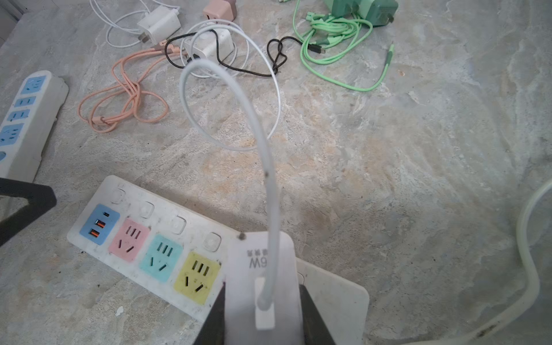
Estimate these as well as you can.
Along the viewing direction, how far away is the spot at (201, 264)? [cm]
18.3 centimeters

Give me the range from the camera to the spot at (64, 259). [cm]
23.3 centimeters

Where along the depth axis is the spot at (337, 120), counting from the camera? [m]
0.257 meters

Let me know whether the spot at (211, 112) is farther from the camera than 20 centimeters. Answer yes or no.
Yes

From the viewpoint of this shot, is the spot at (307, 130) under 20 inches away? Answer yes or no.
Yes

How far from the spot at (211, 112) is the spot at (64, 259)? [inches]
9.9 inches

